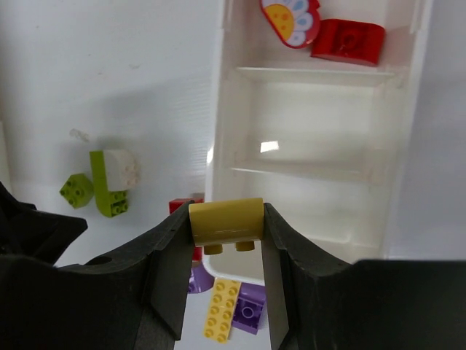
How much is the width of the lime green brick at pixel (76, 189)? approximately 3.6 centimetres
Give the depth of the lime green brick at pixel (76, 189) relative to the camera. approximately 34.9 centimetres
